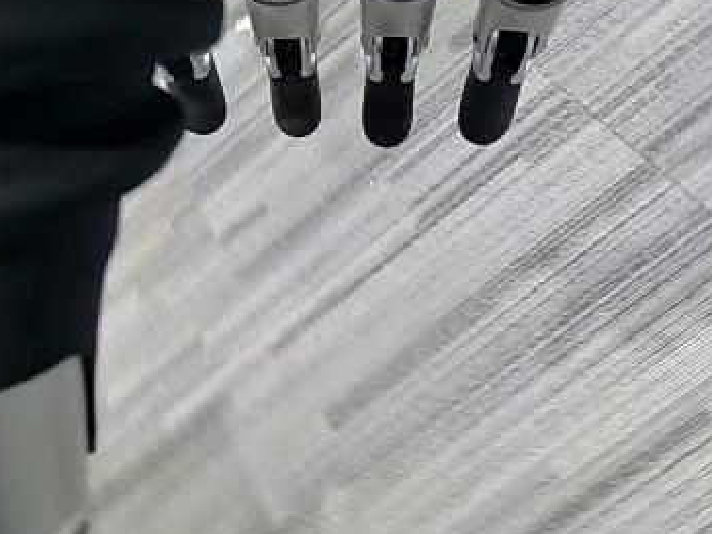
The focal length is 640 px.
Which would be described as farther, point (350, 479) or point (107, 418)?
point (107, 418)

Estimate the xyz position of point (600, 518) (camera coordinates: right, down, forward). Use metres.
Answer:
(0.205, 0.212, 0.545)

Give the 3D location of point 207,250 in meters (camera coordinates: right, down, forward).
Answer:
(-0.196, -0.021, 0.837)

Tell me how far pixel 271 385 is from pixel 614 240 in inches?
15.54

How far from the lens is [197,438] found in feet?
2.465

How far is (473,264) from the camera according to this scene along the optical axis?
67.0cm

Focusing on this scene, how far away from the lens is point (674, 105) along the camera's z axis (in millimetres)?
642

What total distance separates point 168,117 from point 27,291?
2.5 centimetres

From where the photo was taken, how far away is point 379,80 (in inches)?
6.79

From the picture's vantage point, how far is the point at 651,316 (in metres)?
0.584

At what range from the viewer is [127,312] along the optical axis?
2.847 ft

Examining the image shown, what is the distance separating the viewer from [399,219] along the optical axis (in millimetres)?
724

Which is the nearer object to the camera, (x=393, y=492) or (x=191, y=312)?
(x=393, y=492)

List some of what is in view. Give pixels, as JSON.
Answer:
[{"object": "grey striped floor", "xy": [680, 271]}]

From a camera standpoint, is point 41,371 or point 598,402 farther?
point 598,402

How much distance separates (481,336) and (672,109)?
11.36 inches

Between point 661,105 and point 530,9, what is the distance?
0.596 metres

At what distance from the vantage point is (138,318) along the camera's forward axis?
0.855 m
